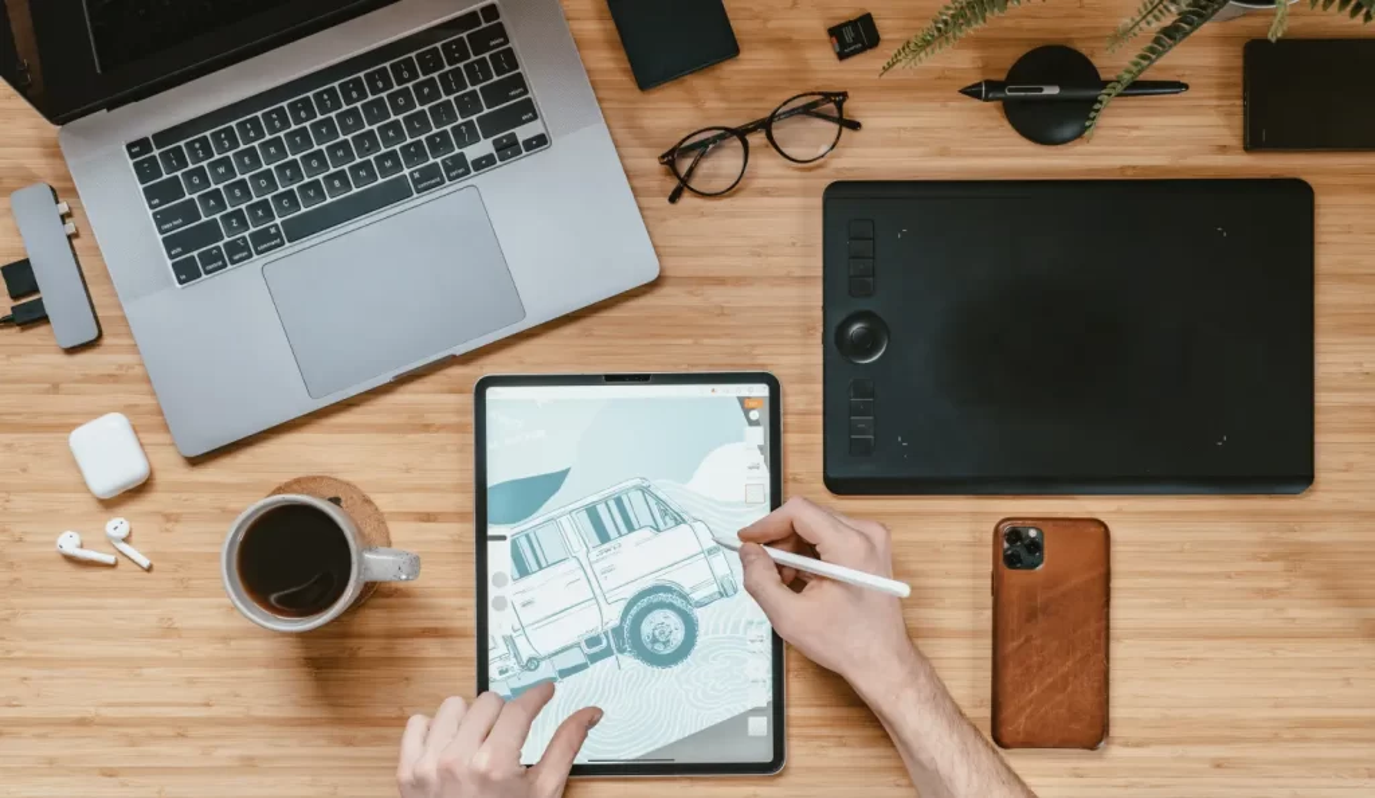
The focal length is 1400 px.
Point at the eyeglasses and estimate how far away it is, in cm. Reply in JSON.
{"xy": [783, 132], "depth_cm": 99.7}
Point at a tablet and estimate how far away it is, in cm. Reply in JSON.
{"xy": [631, 566], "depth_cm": 97.7}
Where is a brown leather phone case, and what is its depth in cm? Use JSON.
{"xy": [1050, 640], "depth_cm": 97.8}
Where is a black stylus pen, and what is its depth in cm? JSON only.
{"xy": [1065, 92], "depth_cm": 97.8}
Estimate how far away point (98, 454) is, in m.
0.98
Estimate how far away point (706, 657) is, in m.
0.97
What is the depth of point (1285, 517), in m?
0.99
